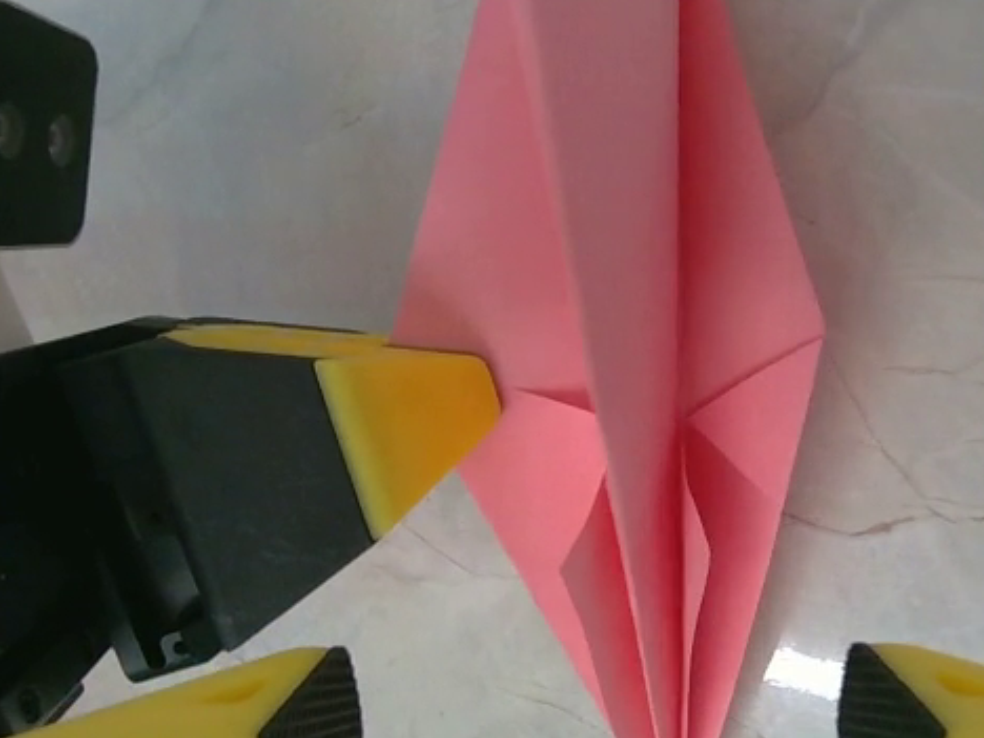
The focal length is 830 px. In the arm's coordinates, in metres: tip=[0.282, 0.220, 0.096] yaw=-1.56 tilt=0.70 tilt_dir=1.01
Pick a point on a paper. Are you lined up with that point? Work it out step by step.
Paper: at (606, 251)
Going straight down, the gripper lands at: (849, 514)
Gap right in the image ≈ -0.027 m
Gap up in the image ≈ 0.050 m
Image right, in the arm's axes = (cos(yaw), sin(yaw)) = (cos(-1.56), sin(-1.56)) = (0.011, -1.000)
Image up, in the arm's axes = (-sin(yaw), cos(yaw)) = (1.000, 0.011)
Move = gap right × image right + gap up × image up = -0.027 × (0.011, -1.000) + 0.050 × (1.000, 0.011) = (0.050, 0.028) m
Target = tip + move = (0.282, 0.220) + (0.050, 0.028) = (0.332, 0.248) m
Distance to move = √(0.050² + 0.028²) = 0.057 m
Lined up (within 0.02 m)? 0.057 ≥ 0.02, so no
